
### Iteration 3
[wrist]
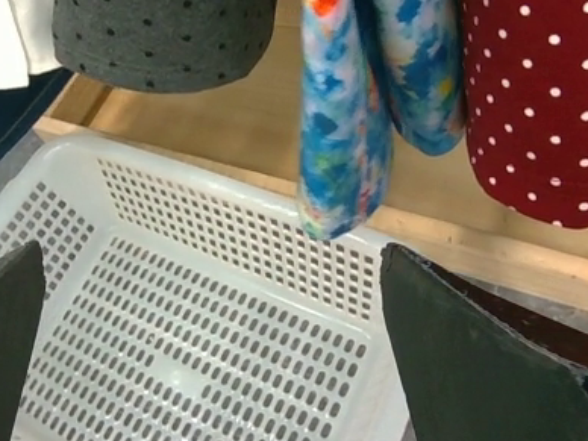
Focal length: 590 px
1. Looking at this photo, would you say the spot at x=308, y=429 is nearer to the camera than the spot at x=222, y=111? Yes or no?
yes
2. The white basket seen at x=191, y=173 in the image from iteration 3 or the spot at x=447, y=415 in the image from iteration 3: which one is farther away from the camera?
white basket seen at x=191, y=173 in the image from iteration 3

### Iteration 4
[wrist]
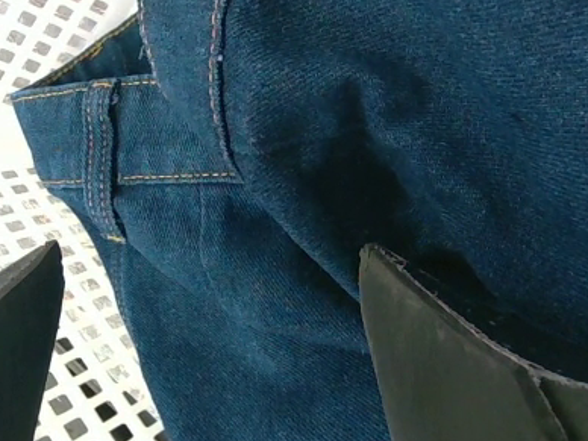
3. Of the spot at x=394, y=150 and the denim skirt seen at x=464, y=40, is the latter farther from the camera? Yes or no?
no
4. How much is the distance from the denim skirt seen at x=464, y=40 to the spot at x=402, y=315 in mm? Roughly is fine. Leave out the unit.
55
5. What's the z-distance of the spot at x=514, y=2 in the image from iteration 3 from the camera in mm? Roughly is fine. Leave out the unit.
178
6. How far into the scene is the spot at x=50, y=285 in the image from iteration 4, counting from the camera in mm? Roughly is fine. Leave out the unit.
131
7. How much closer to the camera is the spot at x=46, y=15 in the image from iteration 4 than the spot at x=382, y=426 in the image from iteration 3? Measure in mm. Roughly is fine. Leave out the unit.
86
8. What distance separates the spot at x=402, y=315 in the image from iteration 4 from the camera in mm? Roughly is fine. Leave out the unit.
121
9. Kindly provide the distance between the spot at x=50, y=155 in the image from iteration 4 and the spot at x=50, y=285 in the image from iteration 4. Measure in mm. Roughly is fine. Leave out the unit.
112
